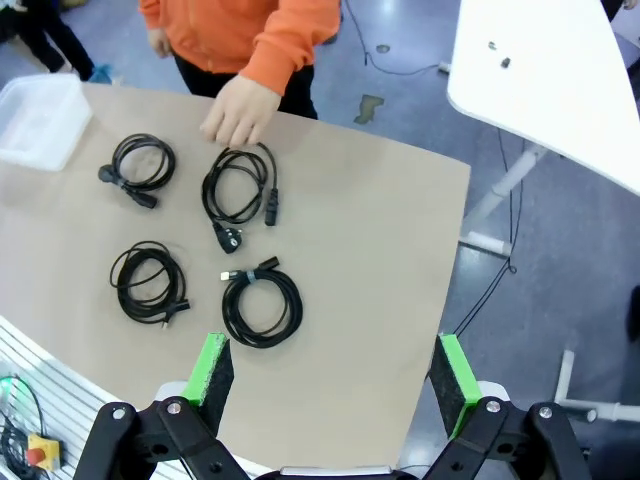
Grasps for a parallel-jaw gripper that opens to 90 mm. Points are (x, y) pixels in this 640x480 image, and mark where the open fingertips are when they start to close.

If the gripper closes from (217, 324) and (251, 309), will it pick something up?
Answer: Yes

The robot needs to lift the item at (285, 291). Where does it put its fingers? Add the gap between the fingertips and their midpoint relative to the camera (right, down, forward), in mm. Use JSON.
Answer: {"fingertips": [[273, 292], [291, 269]], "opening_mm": 46, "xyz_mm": [-62, 50, 569]}

